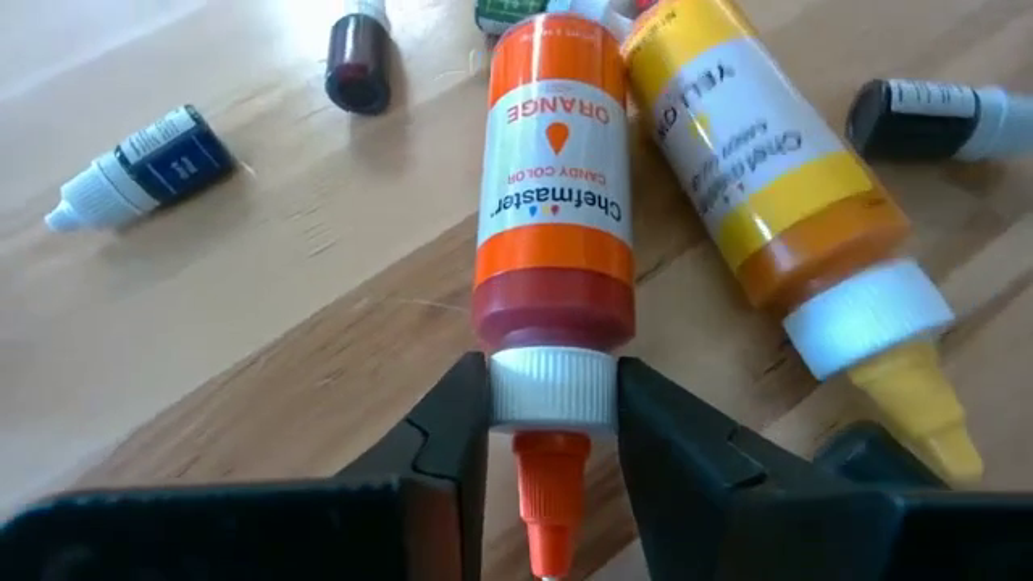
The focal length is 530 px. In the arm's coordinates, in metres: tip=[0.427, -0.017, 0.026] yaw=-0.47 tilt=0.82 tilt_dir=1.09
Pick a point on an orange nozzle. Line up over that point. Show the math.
Orange nozzle: at (552, 484)
Where the gripper would land: (568, 385)
Gap right in the image ≈ -0.004 m
Gap up in the image ≈ -0.020 m
Image right, in the arm's axes = (cos(yaw), sin(yaw)) = (cos(-0.47), sin(-0.47)) = (0.892, -0.453)
Image up, in the arm's axes = (-sin(yaw), cos(yaw)) = (0.453, 0.892)
Move = gap right × image right + gap up × image up = -0.004 × (0.892, -0.453) + (-0.020) × (0.453, 0.892) = (-0.013, -0.016) m
Target = tip + move = (0.427, -0.017) + (-0.013, -0.016) = (0.414, -0.033) m
Distance to move = √((-0.013)² + (-0.016)²) = 0.021 m
Already lined up (within 0.02 m)? 0.021 ≥ 0.02, so no
